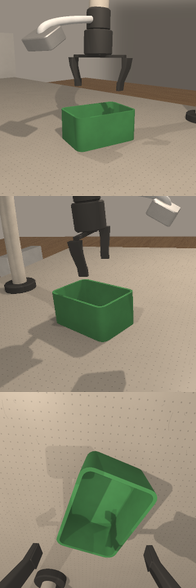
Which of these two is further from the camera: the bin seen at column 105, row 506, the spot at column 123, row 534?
the bin seen at column 105, row 506
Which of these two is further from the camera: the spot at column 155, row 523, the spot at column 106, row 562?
the spot at column 106, row 562
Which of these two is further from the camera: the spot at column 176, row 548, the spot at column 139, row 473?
the spot at column 176, row 548
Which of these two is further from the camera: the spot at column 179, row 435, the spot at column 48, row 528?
the spot at column 48, row 528
